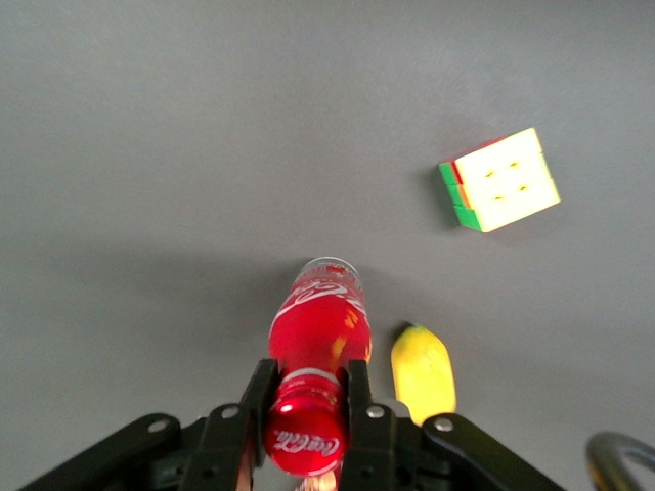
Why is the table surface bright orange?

The surface isn't orange; it is plain grey.

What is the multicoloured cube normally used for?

Solving as a puzzle

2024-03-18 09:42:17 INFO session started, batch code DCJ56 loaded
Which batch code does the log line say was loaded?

DCJ56

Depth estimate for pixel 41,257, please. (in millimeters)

349 mm

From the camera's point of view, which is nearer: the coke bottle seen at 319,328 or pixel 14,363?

the coke bottle seen at 319,328

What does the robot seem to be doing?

The gripper seems to be grasping a bottle by its cap end.

